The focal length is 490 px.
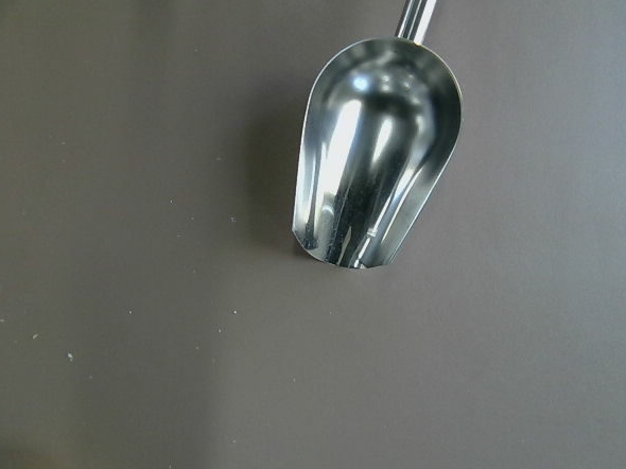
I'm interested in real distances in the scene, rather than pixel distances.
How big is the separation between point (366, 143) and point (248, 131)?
0.082m

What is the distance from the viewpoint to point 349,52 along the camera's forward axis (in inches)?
11.70

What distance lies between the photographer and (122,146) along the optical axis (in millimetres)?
335

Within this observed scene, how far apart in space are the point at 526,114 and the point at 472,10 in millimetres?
84

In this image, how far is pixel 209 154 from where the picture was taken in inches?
13.31

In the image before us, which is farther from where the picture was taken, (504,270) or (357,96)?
(504,270)

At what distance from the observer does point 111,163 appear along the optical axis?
1.098ft

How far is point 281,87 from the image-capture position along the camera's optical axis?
0.342 meters

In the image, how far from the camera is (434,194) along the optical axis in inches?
13.54

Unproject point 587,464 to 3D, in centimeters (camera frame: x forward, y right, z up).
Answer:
(34.0, 19.2, -16.1)

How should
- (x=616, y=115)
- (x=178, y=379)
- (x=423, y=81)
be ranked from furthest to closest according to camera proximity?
(x=616, y=115), (x=178, y=379), (x=423, y=81)

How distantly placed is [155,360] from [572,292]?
0.293 m

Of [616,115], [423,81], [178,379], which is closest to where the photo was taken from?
[423,81]

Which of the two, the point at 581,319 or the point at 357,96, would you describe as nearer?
the point at 357,96

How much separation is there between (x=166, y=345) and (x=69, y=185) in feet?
0.416

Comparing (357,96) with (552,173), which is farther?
(552,173)

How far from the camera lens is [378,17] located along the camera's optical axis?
34.8 cm

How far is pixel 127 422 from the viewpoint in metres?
0.327

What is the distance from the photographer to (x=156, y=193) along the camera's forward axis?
33.5cm

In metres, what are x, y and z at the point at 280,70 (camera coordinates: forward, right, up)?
(0.343, -0.023, 0.114)

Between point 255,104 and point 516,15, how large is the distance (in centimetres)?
19.8

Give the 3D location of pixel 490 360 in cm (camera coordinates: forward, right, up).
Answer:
(34.0, 12.4, -8.7)

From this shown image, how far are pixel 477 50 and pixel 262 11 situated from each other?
0.155 metres
